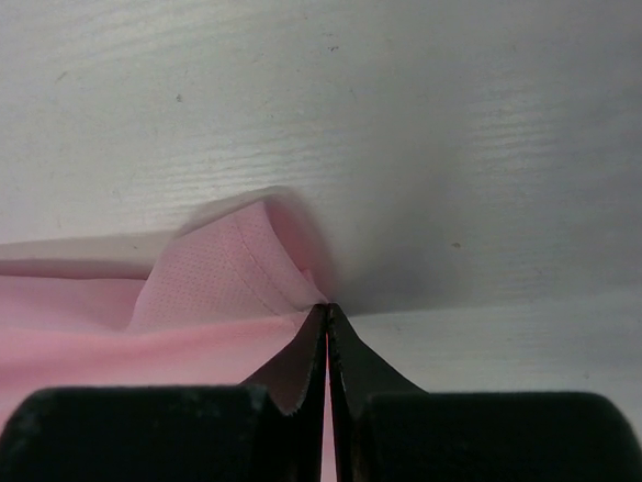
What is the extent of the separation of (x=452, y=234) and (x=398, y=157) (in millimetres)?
28

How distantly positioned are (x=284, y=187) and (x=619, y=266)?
0.095 metres

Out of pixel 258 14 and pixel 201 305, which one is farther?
pixel 201 305

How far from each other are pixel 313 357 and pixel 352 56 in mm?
69

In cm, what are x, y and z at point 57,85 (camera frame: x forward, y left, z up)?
(12.0, 7.2, 4.3)

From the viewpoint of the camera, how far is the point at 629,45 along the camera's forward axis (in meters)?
0.086

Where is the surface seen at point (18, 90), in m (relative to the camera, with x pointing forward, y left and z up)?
(0.124, 0.085, 0.042)

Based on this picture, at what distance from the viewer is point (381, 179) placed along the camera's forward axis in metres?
0.116

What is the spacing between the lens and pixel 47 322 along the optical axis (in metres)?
0.166

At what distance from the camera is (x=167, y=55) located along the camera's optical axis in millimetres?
108

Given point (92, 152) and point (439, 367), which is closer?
point (92, 152)

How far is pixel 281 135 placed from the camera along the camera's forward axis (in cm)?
11.5

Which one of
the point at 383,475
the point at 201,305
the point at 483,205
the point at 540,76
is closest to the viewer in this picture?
the point at 383,475

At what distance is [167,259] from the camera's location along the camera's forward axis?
141mm

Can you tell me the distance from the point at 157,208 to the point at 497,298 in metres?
0.110

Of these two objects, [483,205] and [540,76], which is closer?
[540,76]

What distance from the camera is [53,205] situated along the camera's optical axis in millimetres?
148

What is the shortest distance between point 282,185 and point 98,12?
0.061 metres

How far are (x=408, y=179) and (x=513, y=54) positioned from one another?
0.037 m

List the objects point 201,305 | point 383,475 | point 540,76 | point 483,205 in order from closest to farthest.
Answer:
point 383,475
point 540,76
point 483,205
point 201,305

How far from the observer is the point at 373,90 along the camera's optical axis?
103mm

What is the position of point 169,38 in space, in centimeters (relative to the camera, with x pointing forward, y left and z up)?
(10.6, 3.7, 4.9)

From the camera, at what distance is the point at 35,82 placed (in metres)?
0.121
